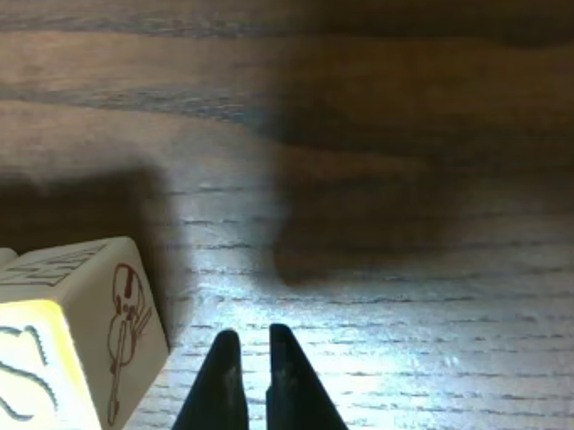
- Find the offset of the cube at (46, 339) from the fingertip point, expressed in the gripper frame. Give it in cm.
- 3.2 cm left, 0.9 cm up, 0.1 cm back
